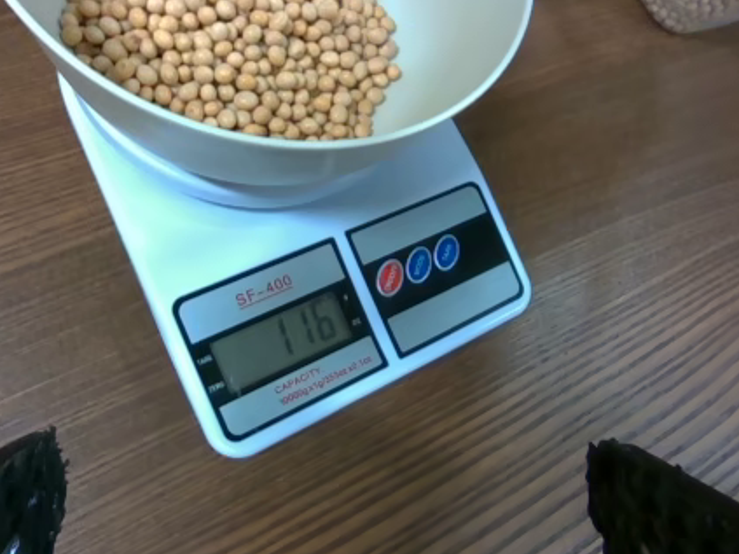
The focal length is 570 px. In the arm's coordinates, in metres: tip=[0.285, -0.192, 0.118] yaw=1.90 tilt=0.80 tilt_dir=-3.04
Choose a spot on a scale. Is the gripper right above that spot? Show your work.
Scale: pixel (322, 283)
Where the gripper would land: (258, 460)
Offset right in the image ~ 0.019 m
Offset up in the image ~ 0.066 m
Image right, in the arm's axes = (cos(yaw), sin(yaw)) = (cos(1.90), sin(1.90)) = (-0.323, 0.946)
Image up, in the arm's axes = (-sin(yaw), cos(yaw)) = (-0.946, -0.323)
Move = offset right * image right + offset up * image up = 0.019 * (-0.323, 0.946) + 0.066 * (-0.946, -0.323) = (-0.069, -0.003) m
New position = tip + move = (0.285, -0.192) + (-0.069, -0.003) = (0.216, -0.195) m
Distance to move = sqrt((-0.069)**2 + (-0.003)**2) = 0.069 m
Lined up (within 0.02 m)? 0.069 >= 0.02, so no
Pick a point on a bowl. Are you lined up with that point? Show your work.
Bowl: pixel (456, 0)
Where the gripper would land: (258, 460)
Offset right in the image ~ 0.059 m
Offset up in the image ~ 0.166 m
Image right, in the arm's axes = (cos(yaw), sin(yaw)) = (cos(1.90), sin(1.90)) = (-0.323, 0.946)
Image up, in the arm's axes = (-sin(yaw), cos(yaw)) = (-0.946, -0.323)
Move = offset right * image right + offset up * image up = 0.059 * (-0.323, 0.946) + 0.166 * (-0.946, -0.323) = (-0.176, 0.002) m
New position = tip + move = (0.285, -0.192) + (-0.176, 0.002) = (0.109, -0.190) m
Distance to move = sqrt((-0.176)**2 + 0.002**2) = 0.176 m
Lined up (within 0.02 m)? 0.176 >= 0.02, so no
